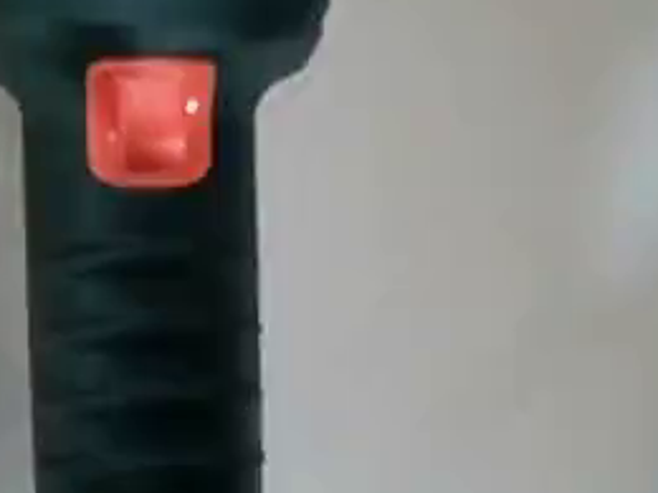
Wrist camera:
Prompt: As seen in the photo, which lies farther from the camera: the spot at (x=651, y=41) or the handle at (x=145, y=377)?
Response: the spot at (x=651, y=41)

Prompt: Tell me the distance between the spot at (x=651, y=41) and the handle at (x=145, y=377). Give it in inches.
Response: 14.5 in

Prompt: What is the distance between the spot at (x=292, y=307) and the spot at (x=130, y=264), measured point to point (inches)?
Response: 13.5 in

Prompt: Estimate depth: the spot at (x=130, y=264). Give it in inches.
Response: 4.7 in

Prompt: Now find how far the spot at (x=170, y=345) is from the spot at (x=449, y=340). Give it in inches.
Response: 15.6 in

